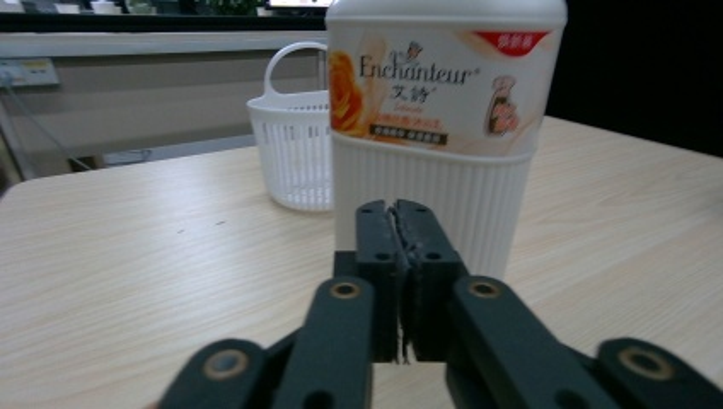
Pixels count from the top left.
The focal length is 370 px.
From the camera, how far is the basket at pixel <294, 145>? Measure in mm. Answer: It's 316 mm away.
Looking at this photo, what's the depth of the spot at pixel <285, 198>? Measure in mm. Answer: Approximately 347 mm.
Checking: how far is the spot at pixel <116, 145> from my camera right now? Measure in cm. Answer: Roughly 139.6 cm.
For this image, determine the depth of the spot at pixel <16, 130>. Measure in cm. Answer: Roughly 123.4 cm from the viewpoint.
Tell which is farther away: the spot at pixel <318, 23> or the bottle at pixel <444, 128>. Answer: The spot at pixel <318, 23>.
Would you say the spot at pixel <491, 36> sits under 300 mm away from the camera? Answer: Yes
